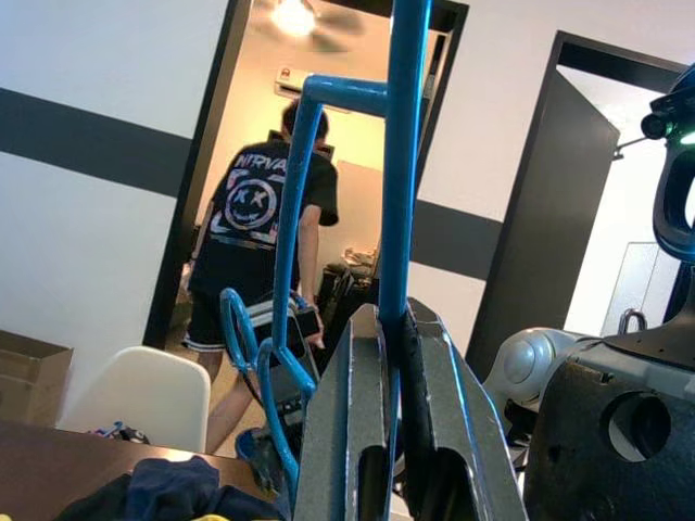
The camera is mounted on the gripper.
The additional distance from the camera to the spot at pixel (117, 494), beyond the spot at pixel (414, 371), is 42.7 cm.
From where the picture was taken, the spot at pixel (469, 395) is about 7.3 cm away.
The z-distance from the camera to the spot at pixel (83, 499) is 49.7 cm.
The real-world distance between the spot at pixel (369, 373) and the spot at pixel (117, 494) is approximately 56.6 cm.
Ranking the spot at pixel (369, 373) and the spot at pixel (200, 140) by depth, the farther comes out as the spot at pixel (200, 140).
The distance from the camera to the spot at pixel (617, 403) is 23.3 cm.
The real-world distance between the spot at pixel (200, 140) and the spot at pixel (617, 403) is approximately 120.6 cm.
